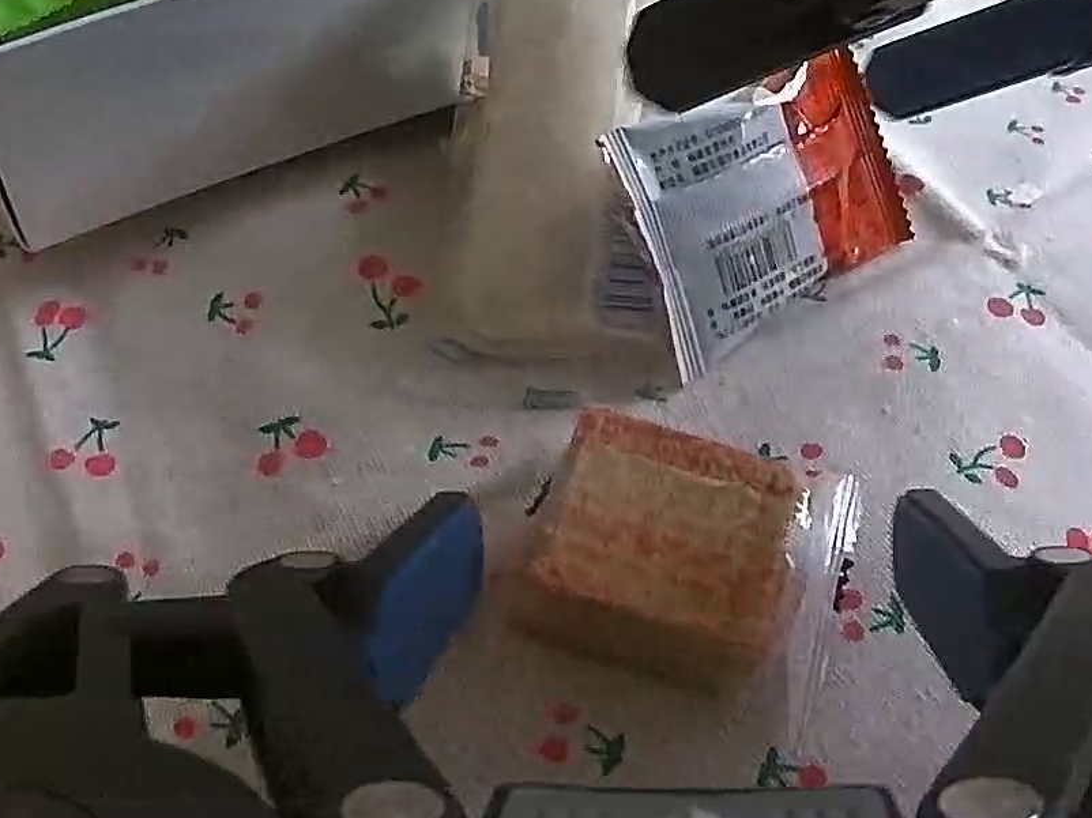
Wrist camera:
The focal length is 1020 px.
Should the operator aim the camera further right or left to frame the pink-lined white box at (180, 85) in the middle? left
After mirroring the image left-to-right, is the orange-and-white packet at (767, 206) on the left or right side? left
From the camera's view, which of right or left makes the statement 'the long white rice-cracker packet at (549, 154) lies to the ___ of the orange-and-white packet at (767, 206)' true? left
